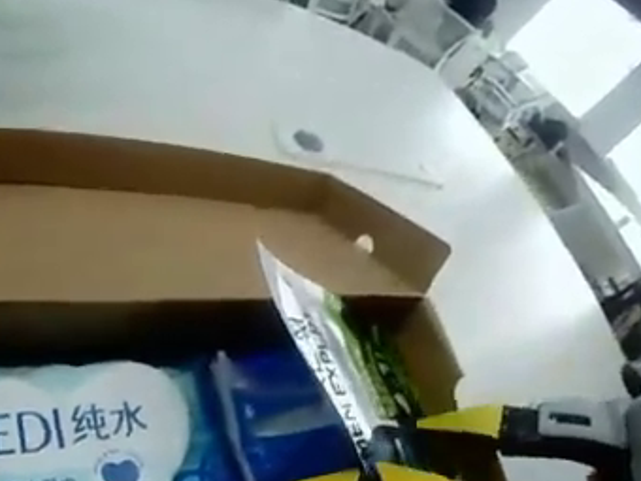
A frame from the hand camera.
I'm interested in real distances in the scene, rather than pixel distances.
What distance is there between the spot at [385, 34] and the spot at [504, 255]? ~254 centimeters
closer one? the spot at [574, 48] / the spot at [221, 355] the spot at [221, 355]
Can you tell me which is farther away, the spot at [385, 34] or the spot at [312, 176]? the spot at [385, 34]
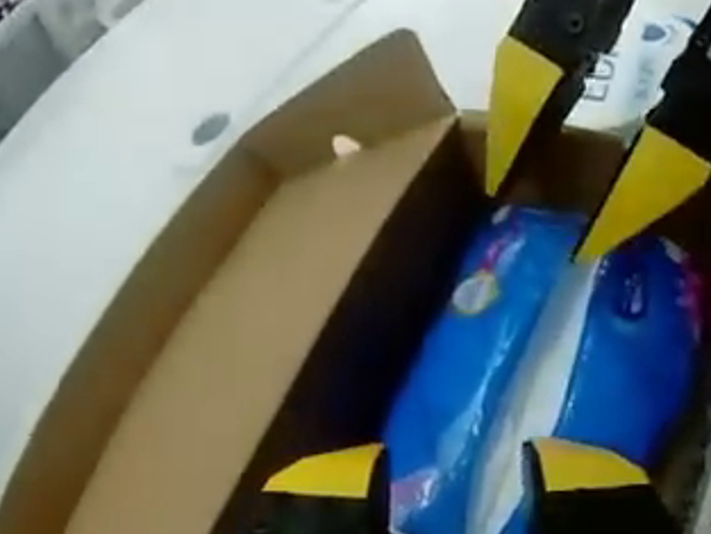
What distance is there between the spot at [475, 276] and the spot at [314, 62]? ~31 centimeters
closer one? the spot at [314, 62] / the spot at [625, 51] the spot at [625, 51]
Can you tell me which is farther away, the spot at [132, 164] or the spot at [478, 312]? the spot at [132, 164]
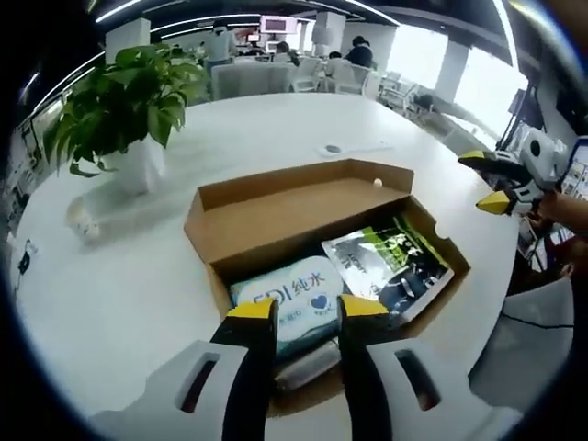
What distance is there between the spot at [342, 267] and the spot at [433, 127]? ~472 centimeters
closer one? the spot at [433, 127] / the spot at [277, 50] the spot at [277, 50]
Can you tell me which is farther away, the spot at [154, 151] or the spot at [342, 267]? the spot at [154, 151]
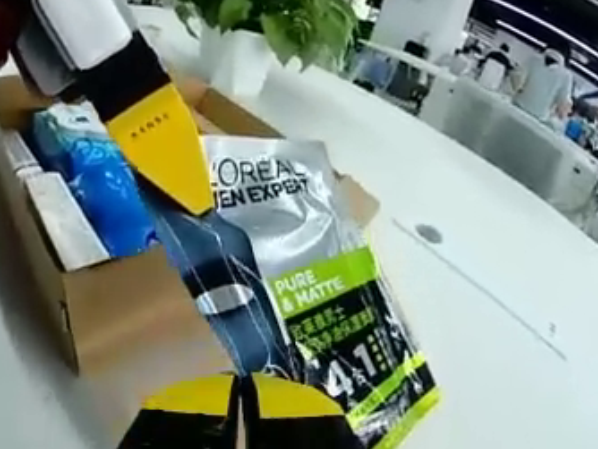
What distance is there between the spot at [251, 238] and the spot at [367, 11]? ~627 centimeters
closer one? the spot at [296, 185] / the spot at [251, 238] the spot at [251, 238]
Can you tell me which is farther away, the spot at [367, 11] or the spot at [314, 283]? the spot at [367, 11]
